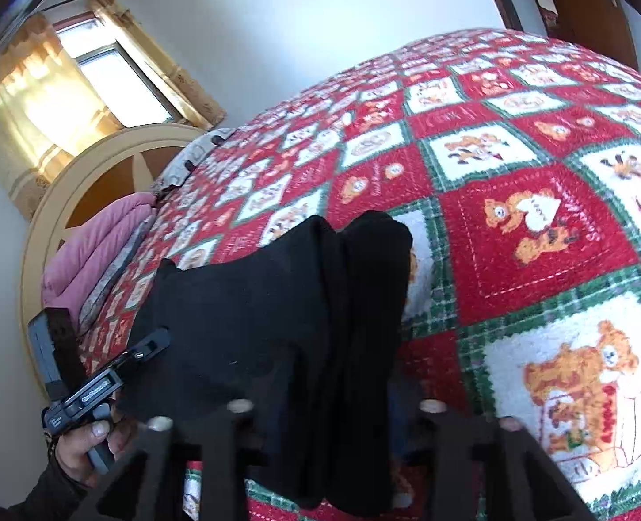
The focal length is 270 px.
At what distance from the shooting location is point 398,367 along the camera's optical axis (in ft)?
0.312

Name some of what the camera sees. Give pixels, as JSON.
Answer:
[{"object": "curtained window", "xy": [86, 82]}]

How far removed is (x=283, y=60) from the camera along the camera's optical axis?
1829mm

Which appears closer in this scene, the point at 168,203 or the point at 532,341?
the point at 532,341

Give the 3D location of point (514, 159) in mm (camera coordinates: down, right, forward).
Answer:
(-75, 134, 145)

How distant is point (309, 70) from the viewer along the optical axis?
6.187 ft

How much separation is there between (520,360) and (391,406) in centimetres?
5.7

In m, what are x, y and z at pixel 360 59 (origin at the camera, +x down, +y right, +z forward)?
(-1.655, 0.294, 1.753)

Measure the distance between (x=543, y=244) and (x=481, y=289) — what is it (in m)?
0.041

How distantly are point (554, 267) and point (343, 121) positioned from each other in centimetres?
43.5

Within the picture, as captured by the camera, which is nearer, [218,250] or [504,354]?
[504,354]

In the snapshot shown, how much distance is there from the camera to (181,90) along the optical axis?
1.484m

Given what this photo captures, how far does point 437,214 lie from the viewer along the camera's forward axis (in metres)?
0.156

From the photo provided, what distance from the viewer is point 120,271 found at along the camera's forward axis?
71.5 cm

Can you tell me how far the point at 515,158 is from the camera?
14.6 centimetres

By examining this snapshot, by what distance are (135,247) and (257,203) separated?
0.692 metres

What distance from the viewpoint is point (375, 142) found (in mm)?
292

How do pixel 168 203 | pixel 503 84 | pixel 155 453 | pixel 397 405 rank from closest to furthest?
pixel 155 453 → pixel 397 405 → pixel 503 84 → pixel 168 203
